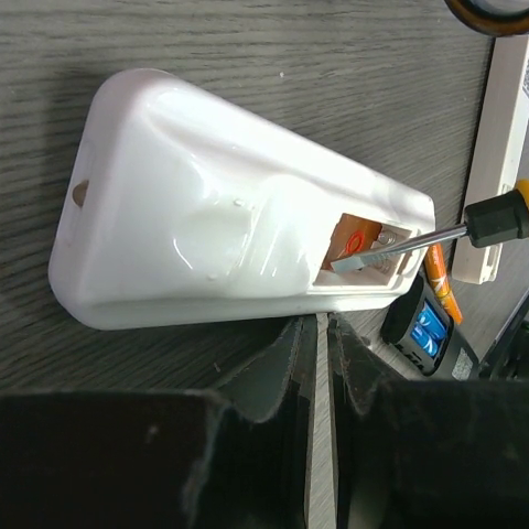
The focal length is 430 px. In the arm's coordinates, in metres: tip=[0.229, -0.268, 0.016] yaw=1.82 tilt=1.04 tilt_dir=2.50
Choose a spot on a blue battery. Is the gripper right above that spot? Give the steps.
Blue battery: pixel (420, 335)
Going straight down, the gripper lands at: (302, 314)
Offset right in the image ≈ 0.080 m
Offset up in the image ≈ -0.036 m
Image right, in the arm's axes = (cos(yaw), sin(yaw)) = (cos(1.82), sin(1.82)) = (-0.247, 0.969)
Image up, in the arm's axes = (-sin(yaw), cos(yaw)) = (-0.969, -0.247)
Move = offset right × image right + offset up × image up = 0.080 × (-0.247, 0.969) + (-0.036) × (-0.969, -0.247) = (0.015, 0.086) m
Target = tip + move = (0.229, -0.268) + (0.015, 0.086) = (0.244, -0.182) m
Length of the move = √(0.015² + 0.086²) = 0.087 m
Lined up (within 0.02 m)? 0.087 ≥ 0.02, so no
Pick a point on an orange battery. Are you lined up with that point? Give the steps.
Orange battery: pixel (434, 261)
Going straight down, the gripper lands at: (302, 314)
Offset right in the image ≈ 0.097 m
Offset up in the image ≈ -0.002 m
Image right, in the arm's axes = (cos(yaw), sin(yaw)) = (cos(1.82), sin(1.82)) = (-0.247, 0.969)
Image up, in the arm's axes = (-sin(yaw), cos(yaw)) = (-0.969, -0.247)
Move = offset right × image right + offset up × image up = 0.097 × (-0.247, 0.969) + (-0.002) × (-0.969, -0.247) = (-0.022, 0.094) m
Target = tip + move = (0.229, -0.268) + (-0.022, 0.094) = (0.207, -0.174) m
Length of the move = √((-0.022)² + 0.094²) = 0.097 m
Lined up (within 0.02 m)? 0.097 ≥ 0.02, so no
